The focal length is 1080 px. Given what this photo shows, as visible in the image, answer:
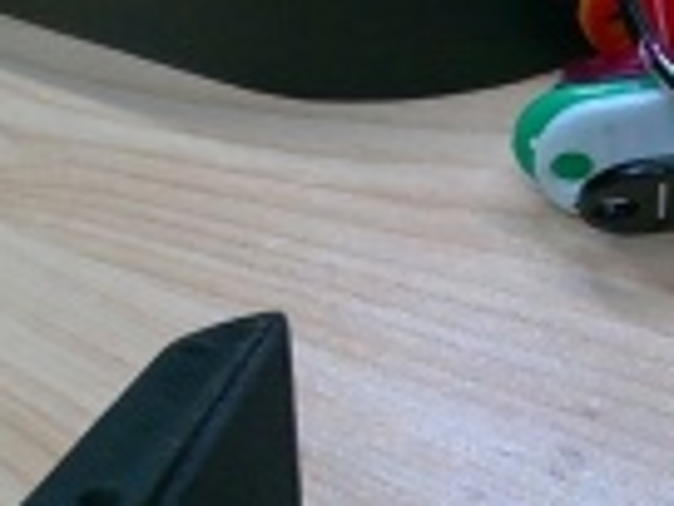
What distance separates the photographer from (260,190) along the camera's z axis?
19.6 cm

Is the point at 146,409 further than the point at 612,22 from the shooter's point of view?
No

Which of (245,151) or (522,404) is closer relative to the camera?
(522,404)

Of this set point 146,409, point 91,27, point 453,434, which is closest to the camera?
point 146,409

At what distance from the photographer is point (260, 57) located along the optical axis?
209 mm

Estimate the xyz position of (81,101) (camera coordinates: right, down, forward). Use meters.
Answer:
(-0.049, -0.029, 0.228)

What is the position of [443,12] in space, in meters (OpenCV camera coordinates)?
(0.019, -0.041, 0.189)

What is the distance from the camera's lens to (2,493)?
16.2cm

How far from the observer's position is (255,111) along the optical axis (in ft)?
0.70

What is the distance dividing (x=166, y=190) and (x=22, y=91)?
0.168ft

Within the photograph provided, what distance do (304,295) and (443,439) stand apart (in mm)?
38

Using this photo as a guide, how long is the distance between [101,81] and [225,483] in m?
0.16

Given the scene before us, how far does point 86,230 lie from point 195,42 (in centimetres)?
4.3

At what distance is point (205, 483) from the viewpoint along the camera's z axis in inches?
3.03

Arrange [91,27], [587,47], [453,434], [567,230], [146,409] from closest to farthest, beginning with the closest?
[146,409] → [453,434] → [567,230] → [587,47] → [91,27]

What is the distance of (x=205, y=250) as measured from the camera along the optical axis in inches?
7.41

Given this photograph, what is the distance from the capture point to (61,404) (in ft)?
0.56

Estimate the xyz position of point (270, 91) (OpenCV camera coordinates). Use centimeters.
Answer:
(-1.2, -3.0, 21.5)

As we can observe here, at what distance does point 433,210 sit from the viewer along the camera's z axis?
7.15 inches

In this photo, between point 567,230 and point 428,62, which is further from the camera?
point 428,62

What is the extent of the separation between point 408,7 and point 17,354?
0.09m

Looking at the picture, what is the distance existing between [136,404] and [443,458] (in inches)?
2.76

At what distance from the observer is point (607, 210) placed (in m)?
0.16
